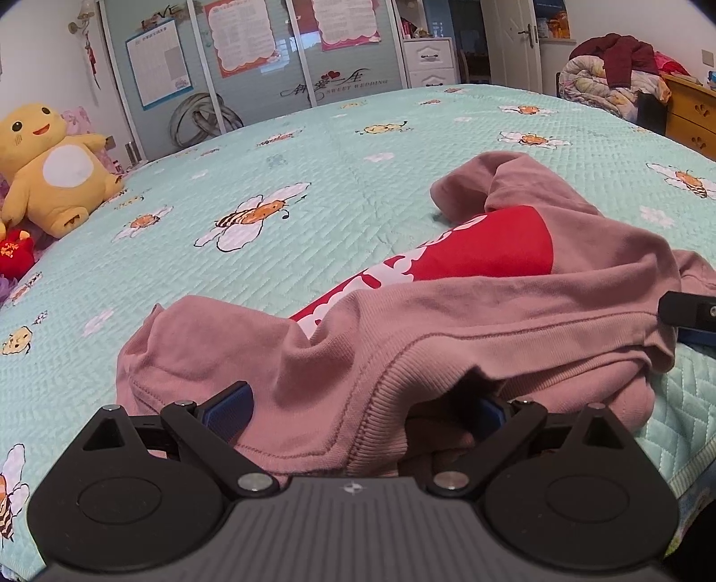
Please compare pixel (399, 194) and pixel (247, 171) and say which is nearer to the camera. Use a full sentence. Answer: Between pixel (399, 194) and pixel (247, 171), the one closer to the camera is pixel (399, 194).
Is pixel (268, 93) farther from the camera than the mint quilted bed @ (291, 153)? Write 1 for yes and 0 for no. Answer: 1
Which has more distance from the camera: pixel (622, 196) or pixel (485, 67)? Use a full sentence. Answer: For pixel (485, 67) versus pixel (622, 196), the deeper object is pixel (485, 67).
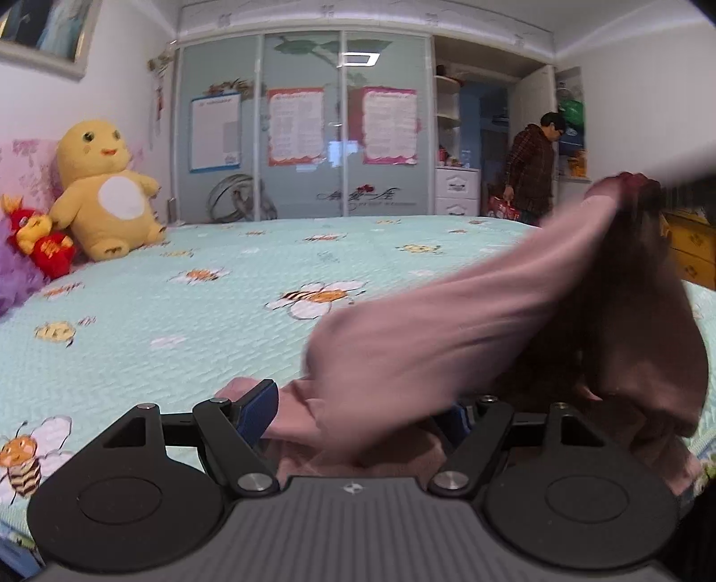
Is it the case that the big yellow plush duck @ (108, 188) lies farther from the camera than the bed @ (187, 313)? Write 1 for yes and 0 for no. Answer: 1
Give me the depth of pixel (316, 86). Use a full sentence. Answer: The camera's distance to pixel (316, 86) comes out to 213.4 centimetres.
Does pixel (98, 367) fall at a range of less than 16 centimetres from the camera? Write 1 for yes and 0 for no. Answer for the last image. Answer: 0
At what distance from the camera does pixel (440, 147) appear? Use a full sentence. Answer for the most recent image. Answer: From where the picture was taken, pixel (440, 147) is about 244.3 centimetres away.
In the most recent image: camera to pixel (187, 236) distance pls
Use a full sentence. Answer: The z-distance from the camera to pixel (187, 236) is 124.3 centimetres.
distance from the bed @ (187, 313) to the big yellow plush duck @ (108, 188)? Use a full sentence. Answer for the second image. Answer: The distance separating the bed @ (187, 313) and the big yellow plush duck @ (108, 188) is roughly 89.9 centimetres.
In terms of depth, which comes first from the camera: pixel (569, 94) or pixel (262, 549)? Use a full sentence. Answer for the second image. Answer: From the camera's viewpoint, the closer of pixel (569, 94) and pixel (262, 549) is pixel (262, 549).
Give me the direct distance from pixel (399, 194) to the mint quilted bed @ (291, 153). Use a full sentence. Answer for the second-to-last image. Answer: In the real scene, pixel (399, 194) and the mint quilted bed @ (291, 153) are separated by 40.1 centimetres, point to point.
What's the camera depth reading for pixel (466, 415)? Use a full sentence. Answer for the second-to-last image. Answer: The camera sees pixel (466, 415) at a depth of 11.9 centimetres.
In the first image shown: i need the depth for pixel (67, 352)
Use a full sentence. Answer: Seen from the camera, pixel (67, 352) lies at a depth of 28.3 centimetres.
